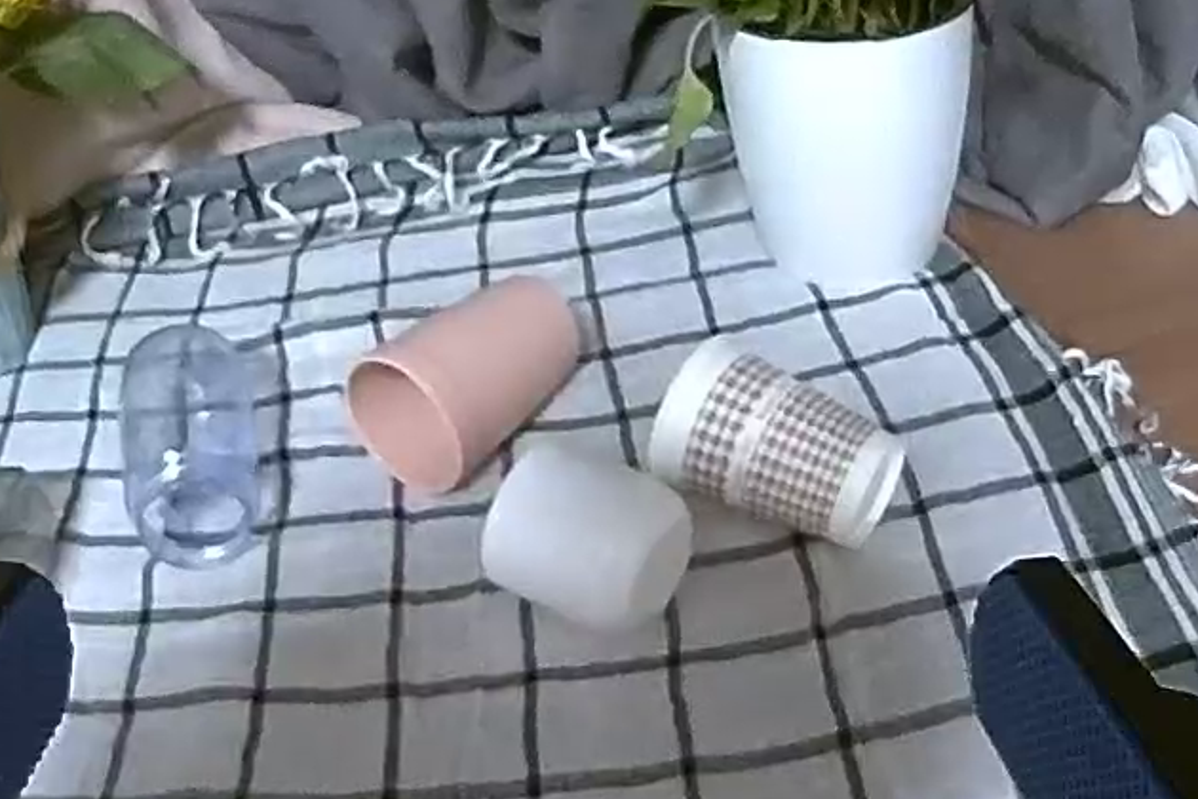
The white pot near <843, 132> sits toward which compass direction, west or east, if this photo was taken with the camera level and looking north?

east

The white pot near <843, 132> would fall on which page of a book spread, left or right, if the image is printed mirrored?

left

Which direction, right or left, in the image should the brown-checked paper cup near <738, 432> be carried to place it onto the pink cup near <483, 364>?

left

